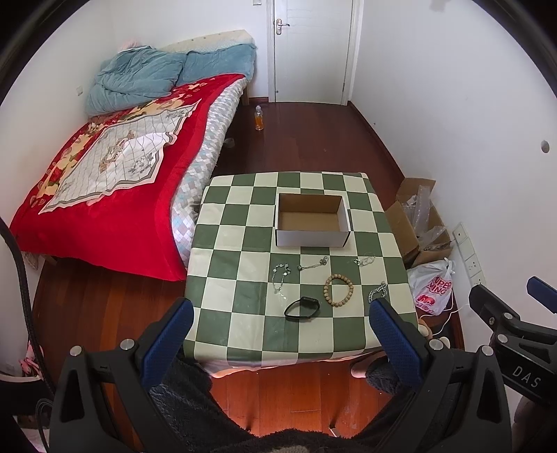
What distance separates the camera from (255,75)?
1.77m

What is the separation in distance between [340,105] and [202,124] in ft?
6.24

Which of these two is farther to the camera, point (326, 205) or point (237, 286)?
point (326, 205)

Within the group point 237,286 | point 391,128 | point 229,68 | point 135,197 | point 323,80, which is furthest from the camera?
point 323,80

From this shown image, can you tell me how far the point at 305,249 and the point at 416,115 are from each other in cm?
118.7

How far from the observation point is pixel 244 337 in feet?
1.32

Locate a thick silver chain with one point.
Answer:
[379,290]

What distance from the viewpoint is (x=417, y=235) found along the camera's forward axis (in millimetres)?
964

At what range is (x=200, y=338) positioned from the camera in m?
0.40

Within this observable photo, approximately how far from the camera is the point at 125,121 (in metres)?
1.03

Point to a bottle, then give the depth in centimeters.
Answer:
(259, 118), 158.5 centimeters

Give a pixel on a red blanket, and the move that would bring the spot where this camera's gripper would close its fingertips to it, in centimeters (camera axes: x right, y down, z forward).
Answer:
(104,181), offset (-72.9, -26.3, 51.7)

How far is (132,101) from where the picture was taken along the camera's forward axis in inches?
46.35

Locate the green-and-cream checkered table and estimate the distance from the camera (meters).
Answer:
(244,279), 0.479 meters

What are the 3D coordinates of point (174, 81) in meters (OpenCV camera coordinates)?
(-0.910, -1.334, 1.311)

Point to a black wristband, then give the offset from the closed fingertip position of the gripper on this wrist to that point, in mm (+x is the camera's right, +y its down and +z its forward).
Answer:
(302, 308), offset (49, 120, 310)

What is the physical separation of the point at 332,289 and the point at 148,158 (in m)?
0.80

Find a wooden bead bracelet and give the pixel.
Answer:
(338, 288)

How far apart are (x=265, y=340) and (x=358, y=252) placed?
0.31 m

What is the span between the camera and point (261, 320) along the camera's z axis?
1.398 feet

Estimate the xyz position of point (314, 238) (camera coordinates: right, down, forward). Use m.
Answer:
(0.080, 0.005, 0.499)

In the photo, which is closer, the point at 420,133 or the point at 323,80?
the point at 420,133

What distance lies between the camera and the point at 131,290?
34.35 inches
